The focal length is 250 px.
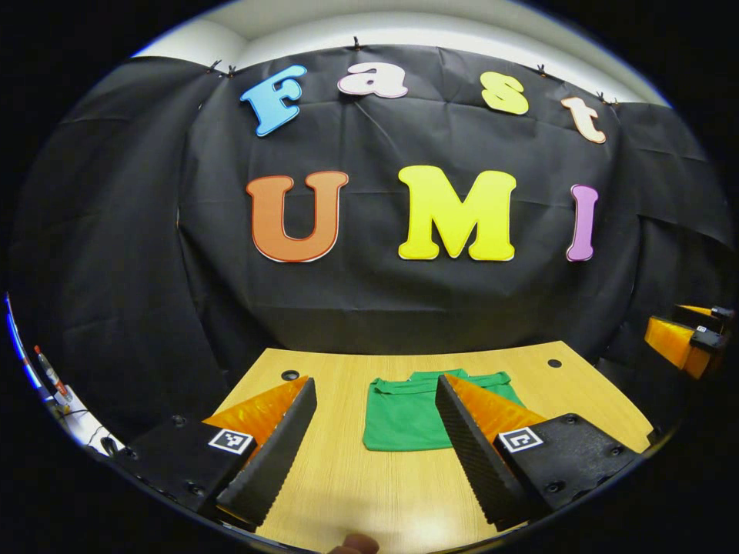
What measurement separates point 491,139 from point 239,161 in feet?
2.629

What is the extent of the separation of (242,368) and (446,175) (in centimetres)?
100.1

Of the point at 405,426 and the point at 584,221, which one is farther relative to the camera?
the point at 584,221

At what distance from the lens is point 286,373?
0.628 m

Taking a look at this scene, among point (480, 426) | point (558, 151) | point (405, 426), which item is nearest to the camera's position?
point (480, 426)

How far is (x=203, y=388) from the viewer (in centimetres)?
64.2

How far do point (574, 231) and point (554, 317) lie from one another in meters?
0.336

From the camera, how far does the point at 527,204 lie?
596 mm

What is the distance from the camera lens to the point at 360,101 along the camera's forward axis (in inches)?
23.23

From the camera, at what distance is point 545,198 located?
588 mm

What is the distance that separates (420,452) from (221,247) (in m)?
0.793

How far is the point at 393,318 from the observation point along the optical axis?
0.694m

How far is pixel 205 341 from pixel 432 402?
733mm

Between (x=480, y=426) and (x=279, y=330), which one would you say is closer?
(x=480, y=426)

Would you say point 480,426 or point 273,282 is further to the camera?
point 273,282

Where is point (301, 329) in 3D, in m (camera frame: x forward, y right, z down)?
(0.727, -0.212, 0.184)

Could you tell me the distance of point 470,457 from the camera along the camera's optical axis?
69 millimetres

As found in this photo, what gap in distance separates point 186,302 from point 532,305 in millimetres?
1098

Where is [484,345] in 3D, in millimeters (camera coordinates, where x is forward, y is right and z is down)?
(704, 369, 248)

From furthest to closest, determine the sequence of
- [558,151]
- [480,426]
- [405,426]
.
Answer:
[558,151], [405,426], [480,426]

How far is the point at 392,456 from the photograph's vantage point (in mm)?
344

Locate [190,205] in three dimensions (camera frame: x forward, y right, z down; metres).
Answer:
(0.605, -0.576, -0.265)

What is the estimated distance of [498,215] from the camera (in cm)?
61.3
